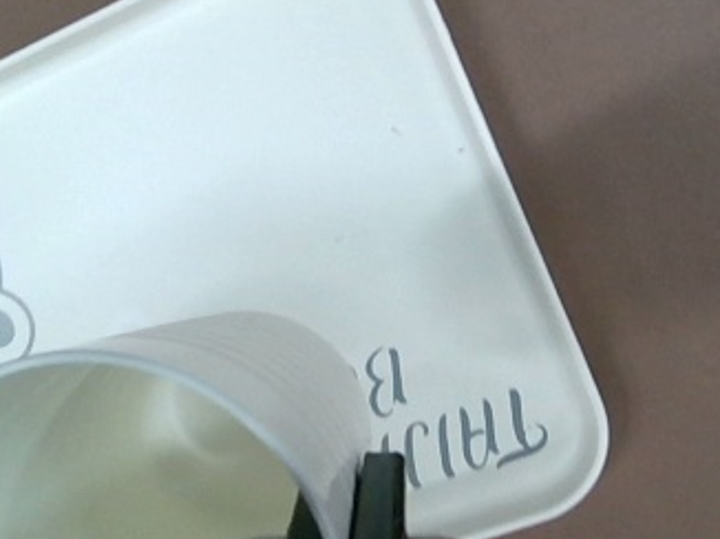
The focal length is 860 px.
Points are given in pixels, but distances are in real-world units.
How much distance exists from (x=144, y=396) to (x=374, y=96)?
0.429 ft

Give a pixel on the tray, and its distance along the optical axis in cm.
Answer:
[188,160], 31.0 cm

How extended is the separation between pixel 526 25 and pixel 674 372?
0.421 feet

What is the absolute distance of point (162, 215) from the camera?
1.041 feet

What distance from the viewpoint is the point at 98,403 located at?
0.20m

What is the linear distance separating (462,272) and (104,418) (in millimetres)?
137

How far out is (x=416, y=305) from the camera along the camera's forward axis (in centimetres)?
30.3

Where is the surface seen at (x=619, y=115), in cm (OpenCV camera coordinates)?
(8.6, -5.1, 27.7)

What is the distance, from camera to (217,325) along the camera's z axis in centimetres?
25.3

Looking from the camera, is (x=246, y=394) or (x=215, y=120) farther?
(x=215, y=120)

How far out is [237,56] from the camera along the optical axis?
0.30 meters

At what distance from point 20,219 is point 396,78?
0.15 meters

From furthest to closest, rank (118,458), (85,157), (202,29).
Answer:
(85,157)
(202,29)
(118,458)

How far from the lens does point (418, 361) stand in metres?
0.31

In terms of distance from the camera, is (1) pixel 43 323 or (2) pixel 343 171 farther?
(1) pixel 43 323

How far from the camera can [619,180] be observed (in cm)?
28.1

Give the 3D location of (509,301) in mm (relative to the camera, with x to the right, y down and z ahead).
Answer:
(52, 11, 295)

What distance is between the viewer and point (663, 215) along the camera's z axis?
11.05 inches

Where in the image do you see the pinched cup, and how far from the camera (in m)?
(96, 513), 0.195 m
